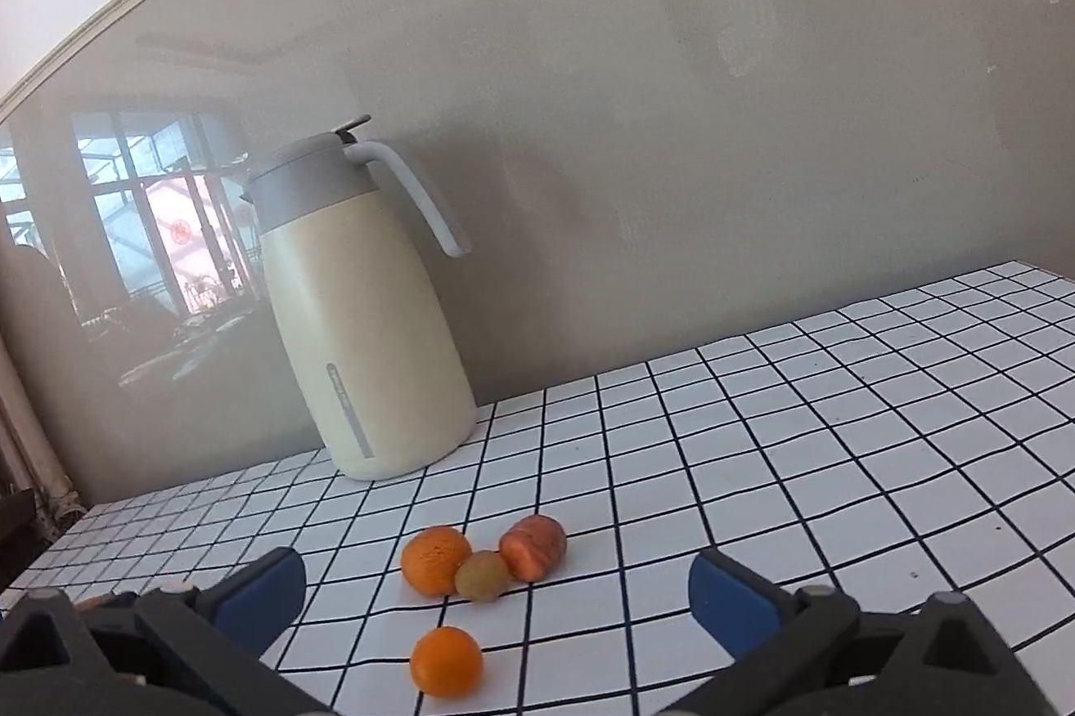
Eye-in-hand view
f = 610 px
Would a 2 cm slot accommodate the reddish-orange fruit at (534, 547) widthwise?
no

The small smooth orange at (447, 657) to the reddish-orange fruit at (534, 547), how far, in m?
0.077 m

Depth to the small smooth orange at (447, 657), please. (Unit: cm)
23.5 cm

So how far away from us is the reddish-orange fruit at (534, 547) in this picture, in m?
0.293 m

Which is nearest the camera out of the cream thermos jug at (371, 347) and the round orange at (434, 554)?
the round orange

